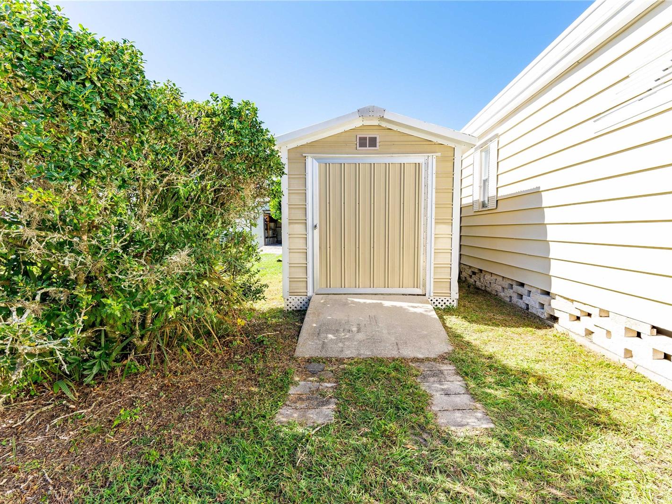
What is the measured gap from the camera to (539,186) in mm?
3784

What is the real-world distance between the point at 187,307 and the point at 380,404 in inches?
69.9

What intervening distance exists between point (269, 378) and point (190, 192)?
1701mm

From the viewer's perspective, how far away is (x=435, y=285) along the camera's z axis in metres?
4.43

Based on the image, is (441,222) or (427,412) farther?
(441,222)

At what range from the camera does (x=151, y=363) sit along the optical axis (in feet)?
8.04

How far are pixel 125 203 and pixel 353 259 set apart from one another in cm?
302

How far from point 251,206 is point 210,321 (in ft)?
4.07

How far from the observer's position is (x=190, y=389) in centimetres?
230

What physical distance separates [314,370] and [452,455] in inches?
53.3

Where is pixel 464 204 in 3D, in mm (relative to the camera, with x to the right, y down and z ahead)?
(3062, -1113, 6590)

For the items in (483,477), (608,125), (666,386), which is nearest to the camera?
(483,477)

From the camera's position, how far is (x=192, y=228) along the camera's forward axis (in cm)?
240

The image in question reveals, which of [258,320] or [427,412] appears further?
[258,320]

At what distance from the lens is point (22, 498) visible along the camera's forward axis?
144cm

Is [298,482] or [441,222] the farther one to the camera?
[441,222]

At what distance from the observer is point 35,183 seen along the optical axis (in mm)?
1778

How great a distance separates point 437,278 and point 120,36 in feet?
14.2

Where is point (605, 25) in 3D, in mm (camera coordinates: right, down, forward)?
(2700, -2259, 2693)

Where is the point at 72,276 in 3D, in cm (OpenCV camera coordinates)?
(-161, 15, 185)

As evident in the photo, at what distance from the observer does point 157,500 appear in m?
1.39

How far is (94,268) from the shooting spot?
1950 millimetres

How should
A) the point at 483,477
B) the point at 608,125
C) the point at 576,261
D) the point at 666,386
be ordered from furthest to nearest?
the point at 576,261, the point at 608,125, the point at 666,386, the point at 483,477
